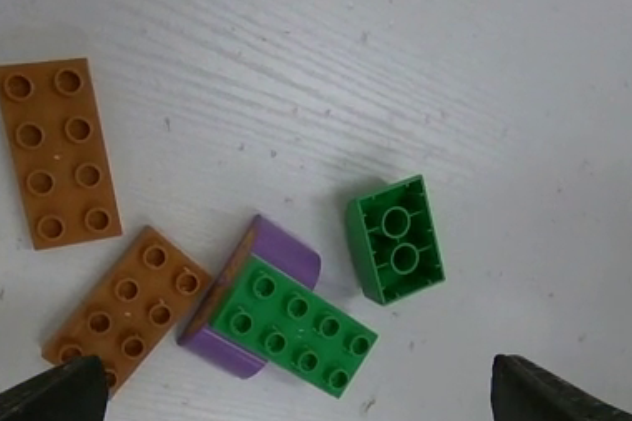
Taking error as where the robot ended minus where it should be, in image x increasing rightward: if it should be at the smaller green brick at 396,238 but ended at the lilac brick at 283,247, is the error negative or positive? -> negative
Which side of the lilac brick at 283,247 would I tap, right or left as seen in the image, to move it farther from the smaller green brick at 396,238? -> right
